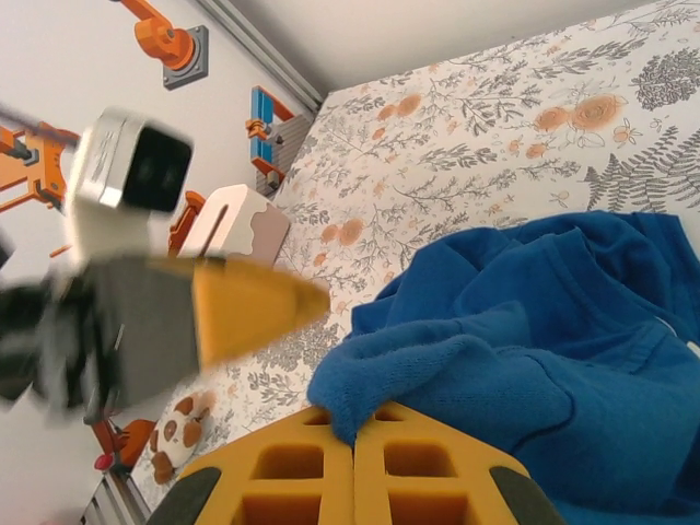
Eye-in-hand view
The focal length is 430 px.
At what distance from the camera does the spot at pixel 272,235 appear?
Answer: 63.2 cm.
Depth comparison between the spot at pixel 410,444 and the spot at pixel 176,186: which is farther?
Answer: The spot at pixel 176,186.
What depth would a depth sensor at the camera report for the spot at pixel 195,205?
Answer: 72.6 cm.
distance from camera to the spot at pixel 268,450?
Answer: 7.1 cm.
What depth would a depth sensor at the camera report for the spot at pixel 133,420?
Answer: 69.7 cm.
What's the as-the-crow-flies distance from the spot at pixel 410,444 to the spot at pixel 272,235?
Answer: 57.8 cm.
